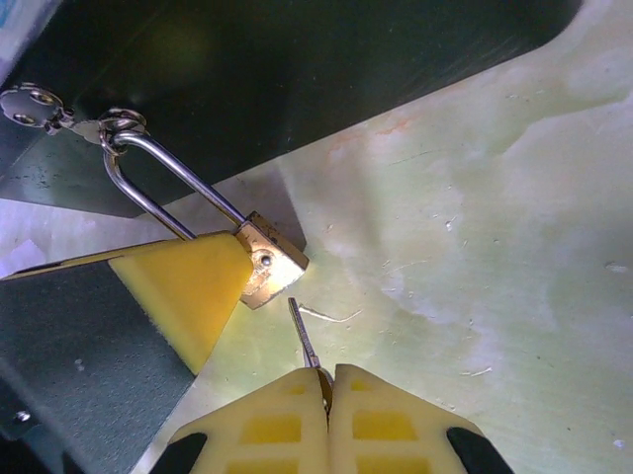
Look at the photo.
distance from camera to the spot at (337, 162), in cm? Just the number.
13.4
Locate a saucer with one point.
Not found.
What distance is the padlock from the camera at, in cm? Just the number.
12.6
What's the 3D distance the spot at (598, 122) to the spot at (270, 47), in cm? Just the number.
7.7
